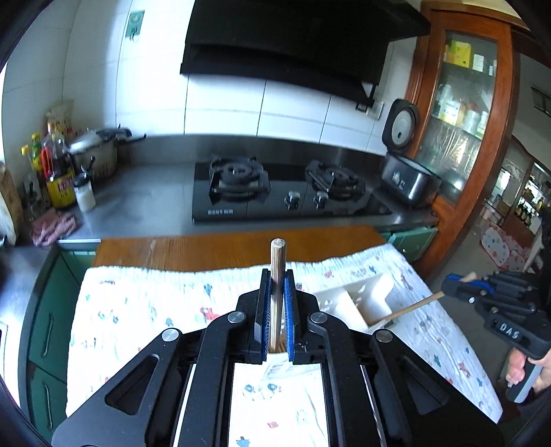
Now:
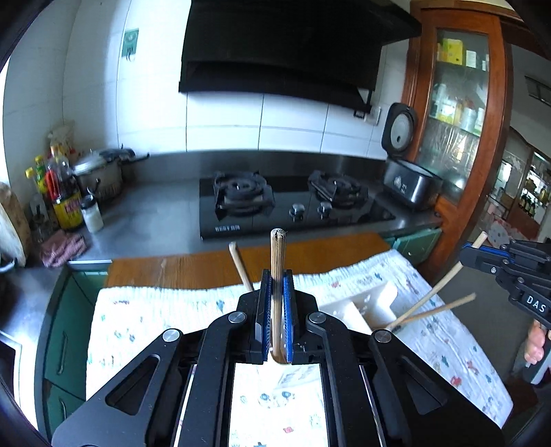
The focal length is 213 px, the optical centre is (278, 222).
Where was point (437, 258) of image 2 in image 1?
[431, 257]
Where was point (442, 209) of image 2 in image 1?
[439, 209]
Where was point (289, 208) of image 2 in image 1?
[285, 196]
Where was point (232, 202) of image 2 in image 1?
[227, 186]
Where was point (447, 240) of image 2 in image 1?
[442, 240]
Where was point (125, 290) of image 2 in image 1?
[112, 269]
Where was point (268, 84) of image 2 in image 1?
[271, 71]
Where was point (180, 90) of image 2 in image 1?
[181, 72]
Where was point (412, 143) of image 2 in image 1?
[413, 140]
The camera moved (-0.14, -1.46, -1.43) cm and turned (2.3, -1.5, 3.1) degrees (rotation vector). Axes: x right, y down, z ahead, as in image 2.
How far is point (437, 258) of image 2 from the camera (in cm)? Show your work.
Same point in image 1: (431, 257)
Lens distortion: too large to triangulate
Depth by eye ≈ 92.9 cm
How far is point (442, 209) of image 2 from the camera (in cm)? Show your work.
Same point in image 1: (439, 209)
Lens distortion: too large to triangulate
Depth by eye ≈ 88.6 cm
